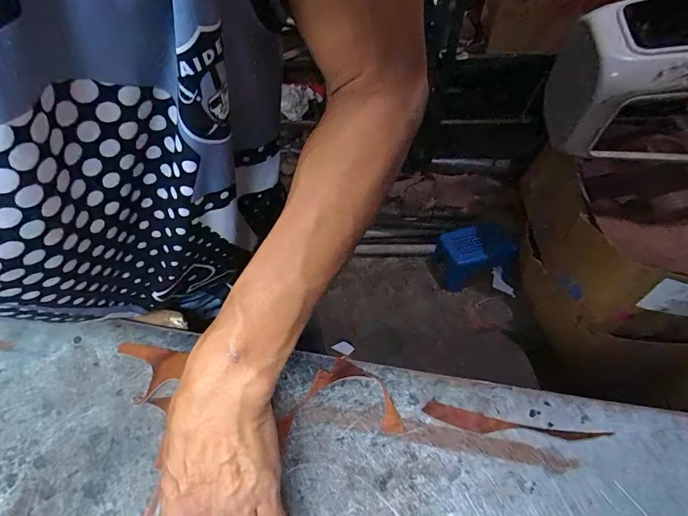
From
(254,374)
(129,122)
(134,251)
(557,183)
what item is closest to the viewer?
(129,122)

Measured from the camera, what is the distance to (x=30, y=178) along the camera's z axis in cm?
16.9

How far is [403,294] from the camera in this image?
1552 millimetres

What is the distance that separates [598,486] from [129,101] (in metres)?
0.417

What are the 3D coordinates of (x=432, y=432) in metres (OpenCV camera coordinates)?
(0.074, 0.148, 0.331)

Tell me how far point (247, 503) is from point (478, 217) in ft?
5.272

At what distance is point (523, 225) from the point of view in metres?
1.466

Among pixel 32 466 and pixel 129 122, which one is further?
pixel 32 466

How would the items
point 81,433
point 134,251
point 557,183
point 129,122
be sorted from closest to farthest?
1. point 129,122
2. point 134,251
3. point 81,433
4. point 557,183

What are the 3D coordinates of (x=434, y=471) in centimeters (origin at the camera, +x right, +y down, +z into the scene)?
(7.2, 17.2, 31.6)

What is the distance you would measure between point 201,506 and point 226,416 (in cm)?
6.1

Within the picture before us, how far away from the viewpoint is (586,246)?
46.80 inches

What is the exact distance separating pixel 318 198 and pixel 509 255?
1419 millimetres

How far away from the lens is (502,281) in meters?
1.536

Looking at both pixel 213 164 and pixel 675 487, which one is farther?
pixel 675 487

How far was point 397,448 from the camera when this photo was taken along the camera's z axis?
32.4 centimetres

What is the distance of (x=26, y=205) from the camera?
0.575 ft

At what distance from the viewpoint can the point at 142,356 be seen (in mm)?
364

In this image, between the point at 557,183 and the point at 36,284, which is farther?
the point at 557,183

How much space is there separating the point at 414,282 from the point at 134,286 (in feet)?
4.345

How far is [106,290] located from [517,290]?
1.417m

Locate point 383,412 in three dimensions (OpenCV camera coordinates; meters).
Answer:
(0.034, 0.135, 0.340)

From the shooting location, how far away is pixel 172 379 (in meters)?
0.353
